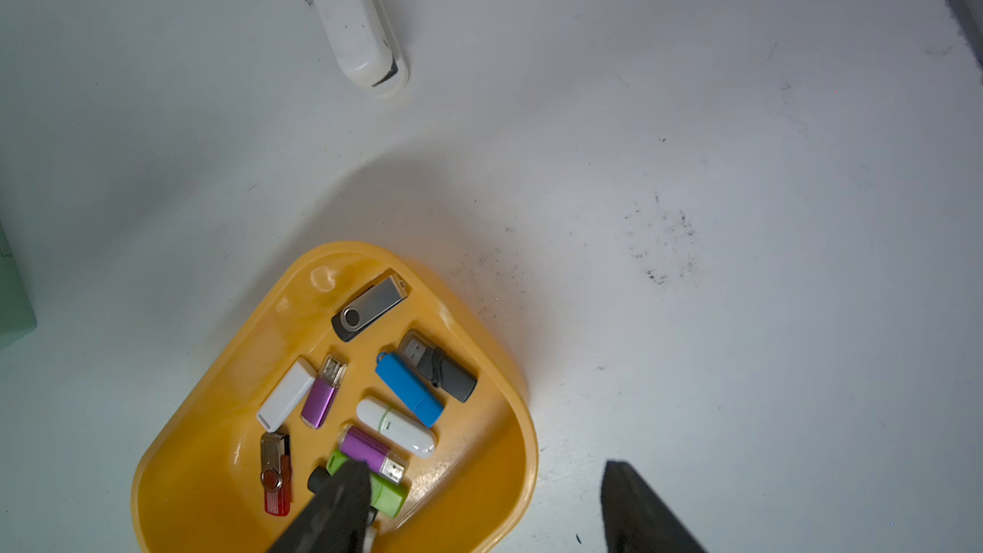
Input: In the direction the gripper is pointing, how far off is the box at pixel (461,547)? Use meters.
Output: about 0.055 m
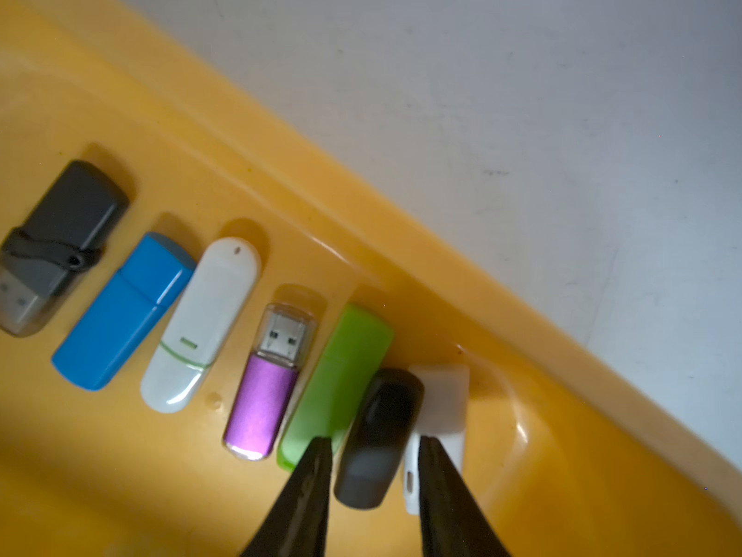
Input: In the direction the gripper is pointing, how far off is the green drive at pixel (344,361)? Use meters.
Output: about 0.018 m
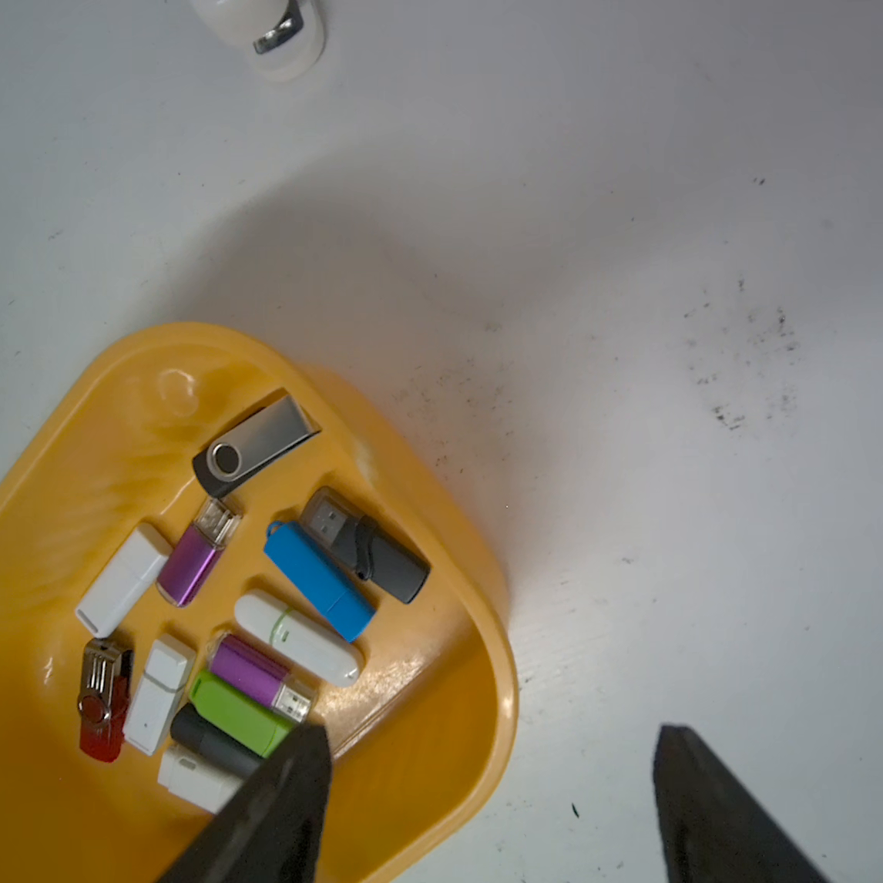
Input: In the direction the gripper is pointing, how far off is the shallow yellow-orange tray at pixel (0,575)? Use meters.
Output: about 0.088 m
